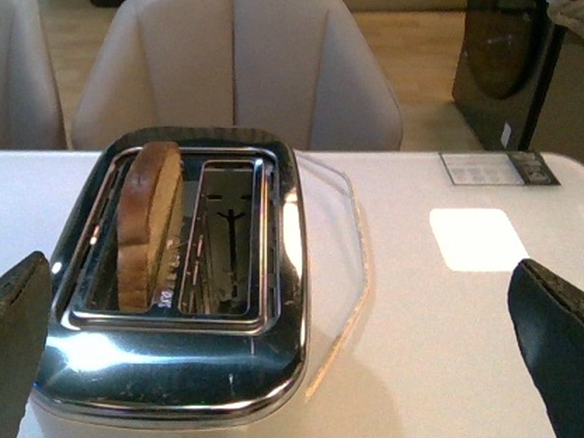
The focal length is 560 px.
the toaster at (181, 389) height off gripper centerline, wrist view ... 155mm down
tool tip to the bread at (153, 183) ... 233mm
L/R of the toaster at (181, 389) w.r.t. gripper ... left
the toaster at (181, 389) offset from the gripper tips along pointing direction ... 92mm
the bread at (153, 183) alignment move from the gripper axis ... 55mm left and 111mm down
